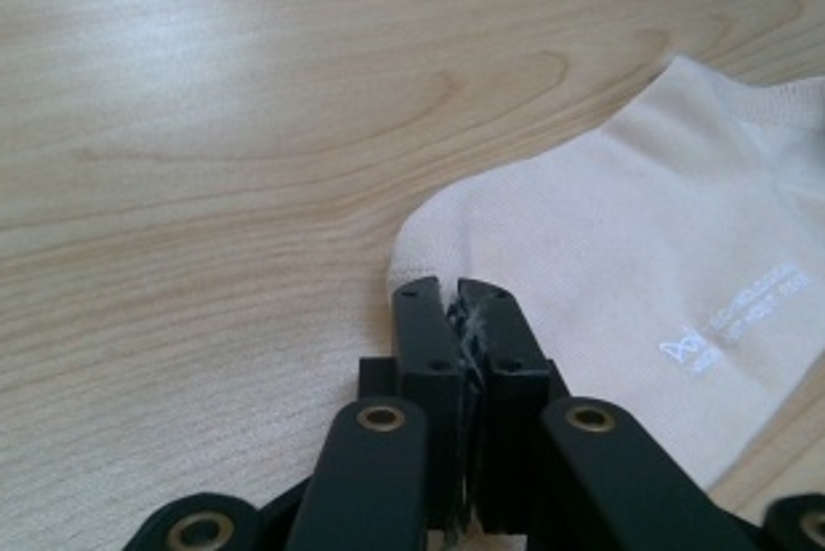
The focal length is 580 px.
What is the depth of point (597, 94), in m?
0.175
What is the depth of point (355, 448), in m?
0.068
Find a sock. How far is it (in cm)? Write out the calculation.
Position in the image: (695, 238)
Edge pixels: (575, 140), (798, 380)
Size in the image = sqrt((798 - 575)^2 + (380 - 140)^2) = 328 px
Physical size: about 8.2 cm
Distance = focal length * physical size / size in the image = 580 * 8.2 / 328 = 14.5 cm
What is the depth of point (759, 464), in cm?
11.7
